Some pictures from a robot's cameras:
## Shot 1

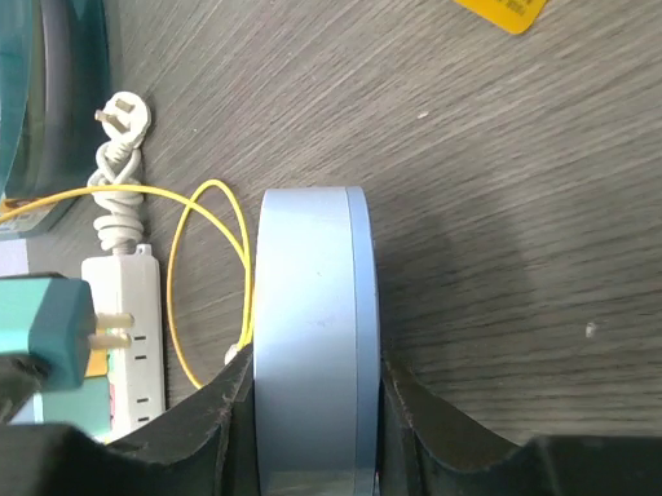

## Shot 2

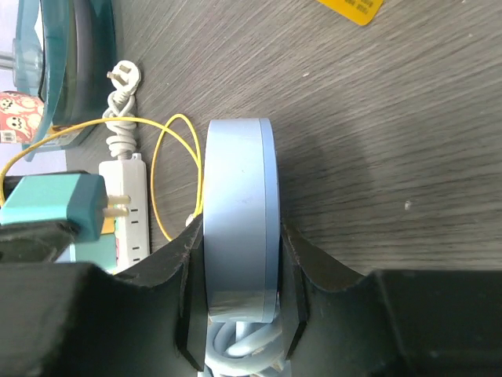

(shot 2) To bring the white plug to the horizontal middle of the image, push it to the right.
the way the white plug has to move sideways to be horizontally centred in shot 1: right.
